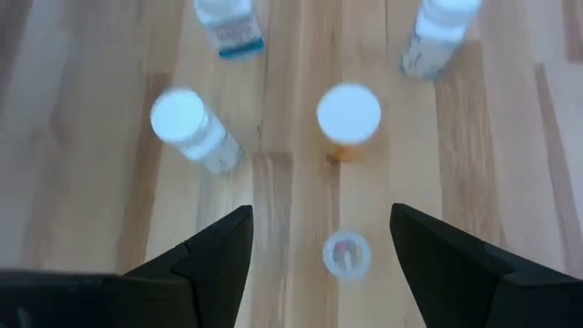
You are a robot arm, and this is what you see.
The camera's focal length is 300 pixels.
Q1. How far across, left or right, is the white bottle at (187, 126) from the jaws (cm)?
A1. left: 8.4

Q2. Would the gripper still be short of the white-capped bottle at (228, 17) after advancing 30 cm in the direction it points? Write 1 for yes and 0 for no.
A2. 0

Q3. does the gripper's pointing line pass within 2 cm of the white cap at (349, 106)
Write 1 for yes and 0 for no.
A3. 0

Q4. Robot self-check: advance 26 cm in gripper direction; still short of the white bottle at (187, 126)? Write 1 for yes and 0 for no.
A4. 0

Q5. Does the TCP fall short of the white cap at (349, 106) after 6 cm along its heading? Write 1 for yes and 0 for no.
A5. 1

